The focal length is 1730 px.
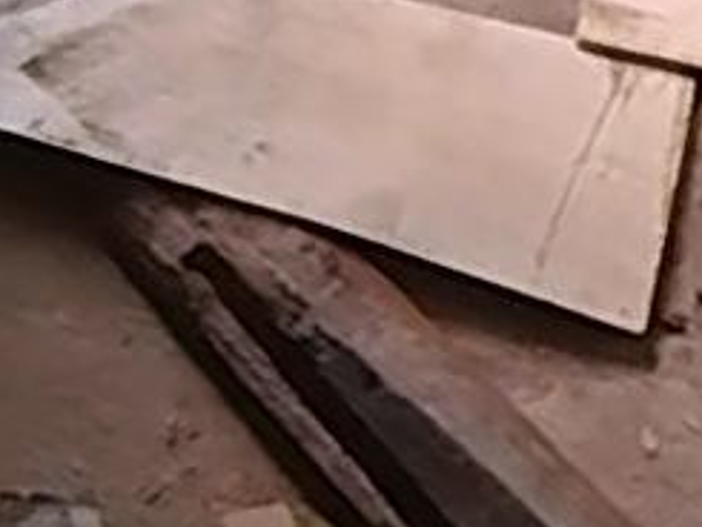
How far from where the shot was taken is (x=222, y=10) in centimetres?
121.3

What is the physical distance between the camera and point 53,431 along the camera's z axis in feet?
3.19

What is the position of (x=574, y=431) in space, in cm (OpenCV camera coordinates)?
(12.5, 9.4, 100.6)

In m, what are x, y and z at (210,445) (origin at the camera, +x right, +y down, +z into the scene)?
(-0.079, 0.101, 0.973)

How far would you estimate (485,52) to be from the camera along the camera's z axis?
4.020ft

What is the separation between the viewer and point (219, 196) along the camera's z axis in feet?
3.55

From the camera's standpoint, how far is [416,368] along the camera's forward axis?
0.99 meters

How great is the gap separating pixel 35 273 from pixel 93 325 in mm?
56

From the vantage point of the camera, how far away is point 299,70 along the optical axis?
3.825 feet

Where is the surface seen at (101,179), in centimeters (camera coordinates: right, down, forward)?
(-15.9, -5.3, 109.4)

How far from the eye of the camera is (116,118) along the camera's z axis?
43.63 inches

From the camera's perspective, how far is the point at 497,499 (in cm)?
40.8

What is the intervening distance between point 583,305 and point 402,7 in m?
0.30

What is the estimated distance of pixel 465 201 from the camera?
1.10 m

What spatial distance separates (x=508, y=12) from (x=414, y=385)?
0.39 meters

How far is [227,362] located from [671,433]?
255mm
